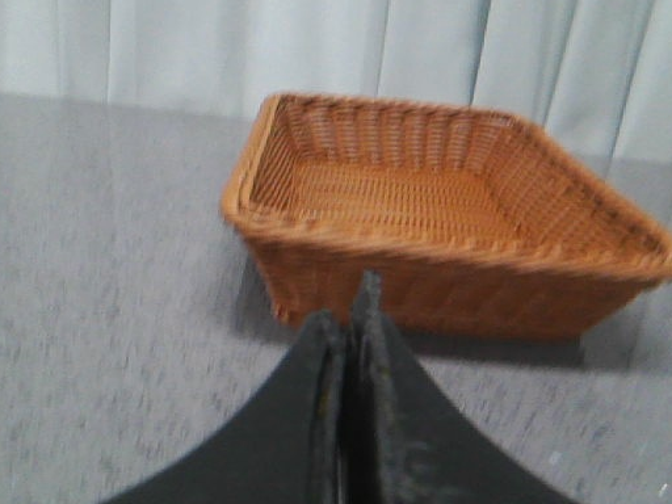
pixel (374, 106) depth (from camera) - 0.59 meters
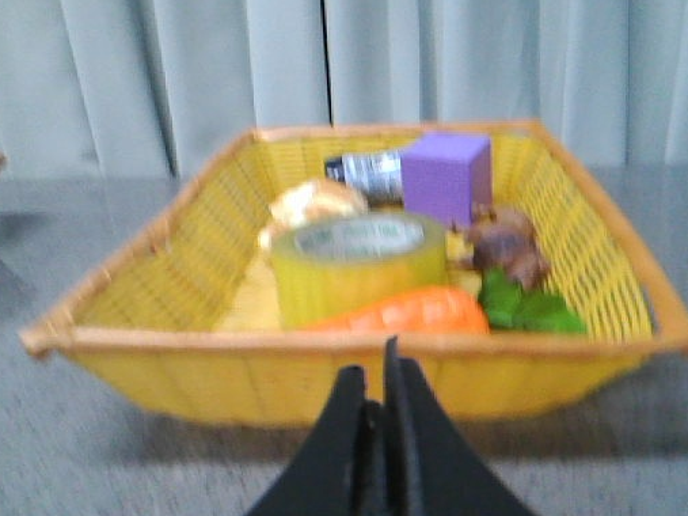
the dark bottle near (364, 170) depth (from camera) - 0.59 meters
